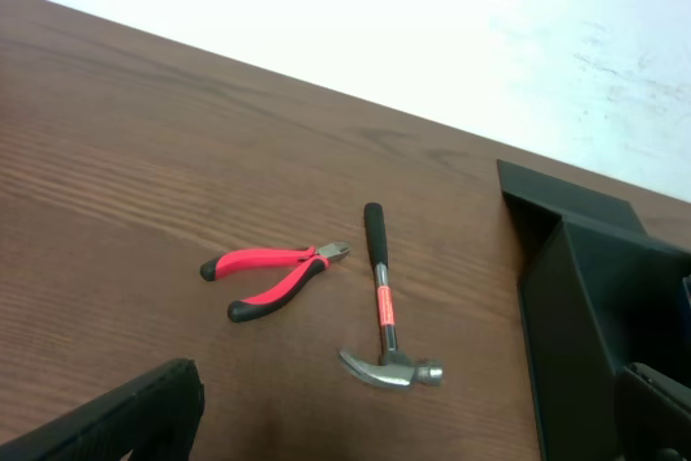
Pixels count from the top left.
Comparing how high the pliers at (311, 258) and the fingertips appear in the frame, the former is higher.
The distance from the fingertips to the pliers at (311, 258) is 9.2 inches.
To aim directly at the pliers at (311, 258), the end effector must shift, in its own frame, down.
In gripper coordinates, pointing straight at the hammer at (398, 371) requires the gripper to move down.
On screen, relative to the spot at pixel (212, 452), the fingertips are higher.
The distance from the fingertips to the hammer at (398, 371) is 7.1 inches.
